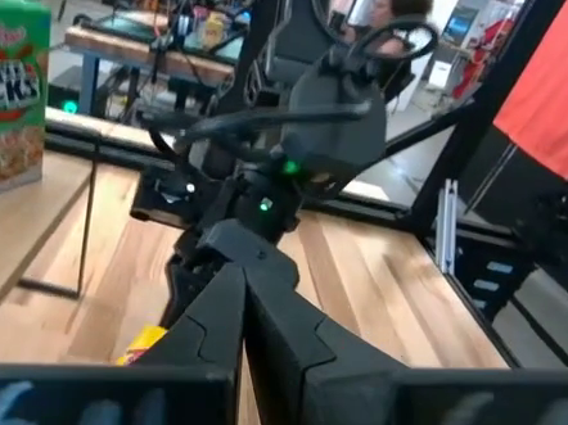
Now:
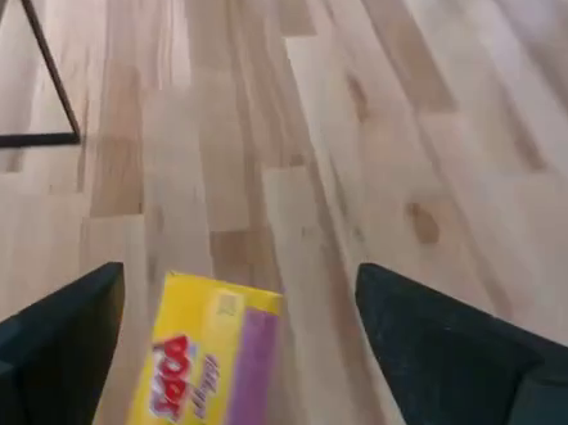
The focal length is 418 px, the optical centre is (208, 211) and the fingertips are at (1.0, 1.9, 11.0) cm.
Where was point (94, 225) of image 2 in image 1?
[67, 360]
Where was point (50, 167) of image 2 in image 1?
[49, 310]
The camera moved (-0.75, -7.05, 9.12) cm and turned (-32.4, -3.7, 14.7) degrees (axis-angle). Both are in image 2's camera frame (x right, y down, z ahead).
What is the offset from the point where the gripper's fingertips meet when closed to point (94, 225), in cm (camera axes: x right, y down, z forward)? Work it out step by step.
In image 1: (67, 360)
Lens distortion: small
With the camera's turn undone = (67, 360) rotated by (32.4, 3.7, -14.7) degrees = (113, 144)
Disparity in y = 144 - 225 = -81 px
Pixels from centre = 144 - 211 = -67 px
Depth = (focal length · move down - pixels from centre · move ahead) / disparity = (418 · (-7.05) - (-67) · 9.12) / (-81) = (-2946.9 - (-611.04)) / (-81) = -2335.86 / (-81) = 28.8 cm
Right of the camera = (x - centre x) · depth / focal length = (94 - 208) · 28.8 / 418 = -7.9 cm
Down from the camera = (y - centre y) · depth / focal length = (225 - 211) · 28.8 / 418 = 1.0 cm
From the fingertips = (right, down, depth) - fingertips = (-7.9, 1.0, 28.8) - (1.0, 1.9, 11.0) = (-8.9, -0.9, 17.8) cm
If I closed now, would that point be between the fingertips? no
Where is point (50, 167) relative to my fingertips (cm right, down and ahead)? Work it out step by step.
In image 1: (49, 310)
Lens distortion: small
With the camera's turn undone = (49, 310) rotated by (32.4, 3.7, -14.7) degrees = (78, 104)
Disparity in y = 104 - 167 = -63 px
Pixels from centre = 104 - 211 = -107 px
Depth = (focal length · move down - pixels from centre · move ahead) / disparity = (418 · (-7.05) - (-107) · 9.12) / (-63) = (-2946.9 - (-975.84)) / (-63) = -1971.06 / (-63) = 31.3 cm
Right of the camera = (x - centre x) · depth / focal length = (50 - 208) · 31.3 / 418 = -11.8 cm
Down from the camera = (y - centre y) · depth / focal length = (167 - 211) · 31.3 / 418 = -3.3 cm
From the fingertips = (right, down, depth) - fingertips = (-11.8, -3.3, 31.3) - (1.0, 1.9, 11.0) = (-12.8, -5.2, 20.3) cm
If I closed now, would that point be between the fingertips? no
